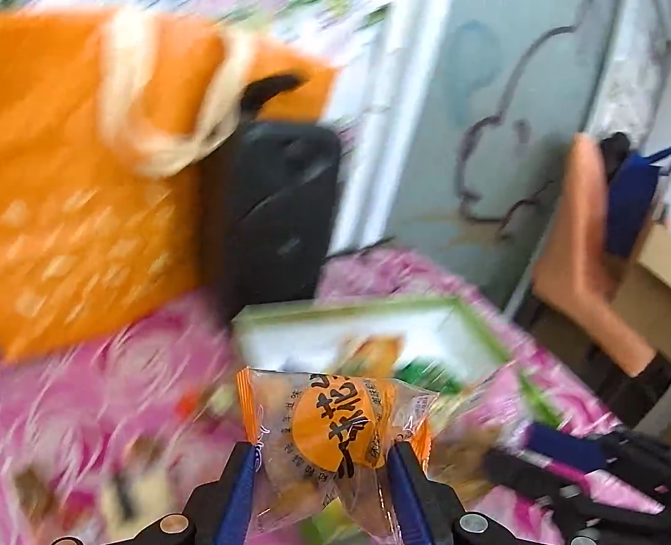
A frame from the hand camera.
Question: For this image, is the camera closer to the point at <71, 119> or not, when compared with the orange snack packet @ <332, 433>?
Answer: nope

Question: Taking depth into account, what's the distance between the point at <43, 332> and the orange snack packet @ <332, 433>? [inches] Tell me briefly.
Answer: The straight-line distance between the point at <43, 332> and the orange snack packet @ <332, 433> is 12.9in.

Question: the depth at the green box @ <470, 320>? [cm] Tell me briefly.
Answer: Measured from the camera, the green box @ <470, 320> is 44.1cm away.

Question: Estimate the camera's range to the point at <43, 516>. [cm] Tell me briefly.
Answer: The distance from the camera to the point at <43, 516> is 18.0cm.

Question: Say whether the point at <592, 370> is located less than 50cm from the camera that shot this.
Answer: nope

